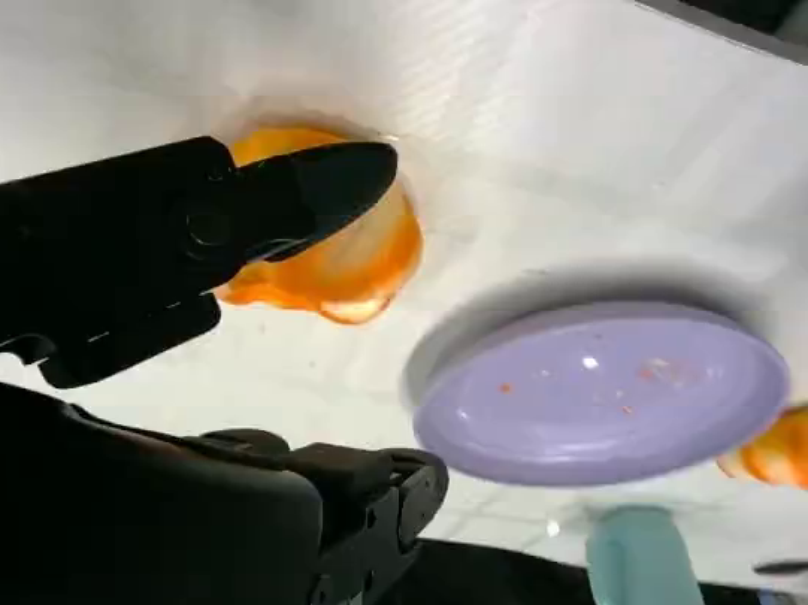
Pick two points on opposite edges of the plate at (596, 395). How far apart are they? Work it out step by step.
Real span ~ 19.5 cm
Edge pixels: (417, 412), (787, 375)
Apparent span = sqrt((787 - 417)**2 + (412 - 375)**2) = 372 px
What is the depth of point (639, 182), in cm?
23.5
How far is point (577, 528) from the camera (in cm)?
54.3
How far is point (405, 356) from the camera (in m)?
0.334
